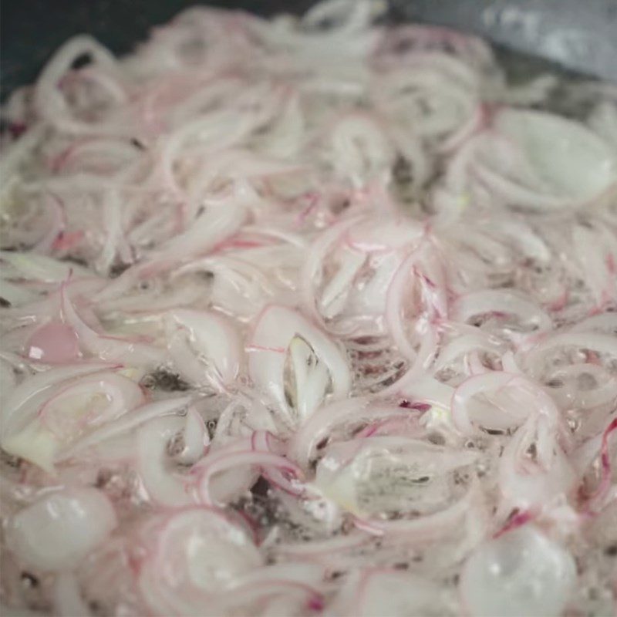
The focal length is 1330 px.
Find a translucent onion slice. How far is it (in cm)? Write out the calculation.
Pixel: (276, 352)
Edges: (257, 319), (333, 398)
Size in the image = √((333 - 257)² + (398 - 319)²) = 110 px
True size ≈ 2.3 cm
Depth = focal length · true size / size in the image = 1330 · 2.3 / 110 = 27.8 cm
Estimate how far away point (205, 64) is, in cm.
37.1
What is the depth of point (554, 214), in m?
0.327
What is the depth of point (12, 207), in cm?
32.5
